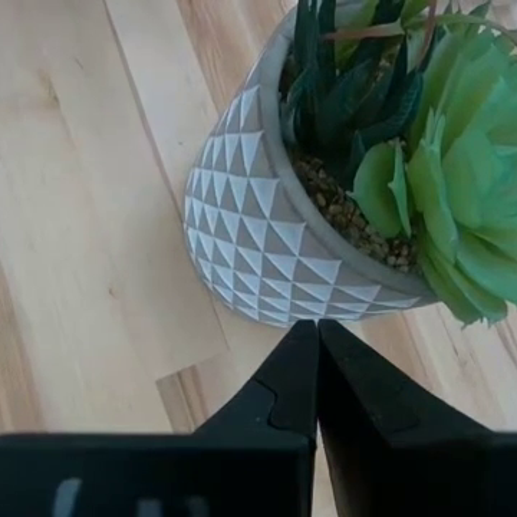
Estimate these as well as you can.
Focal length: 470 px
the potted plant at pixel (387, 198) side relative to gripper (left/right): Right
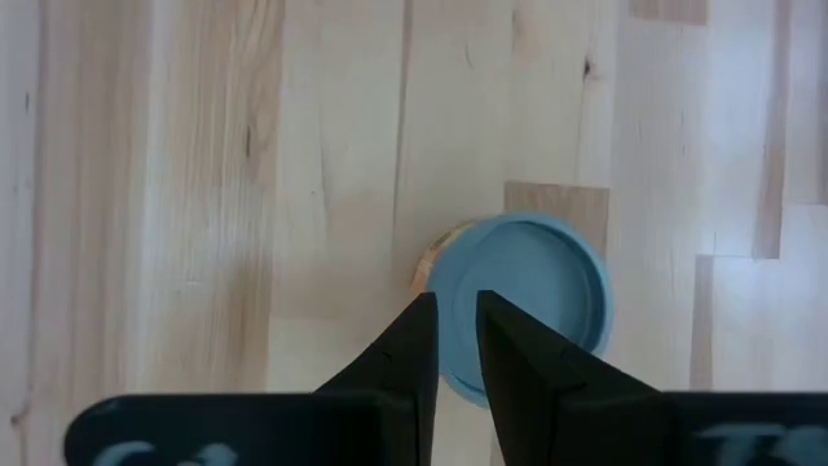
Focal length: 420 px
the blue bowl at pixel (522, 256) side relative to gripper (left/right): Right
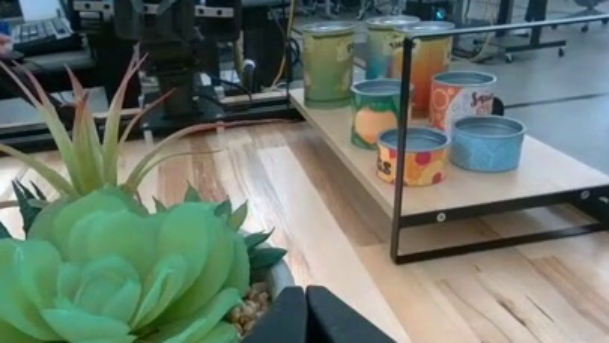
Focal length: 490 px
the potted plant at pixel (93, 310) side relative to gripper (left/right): Left
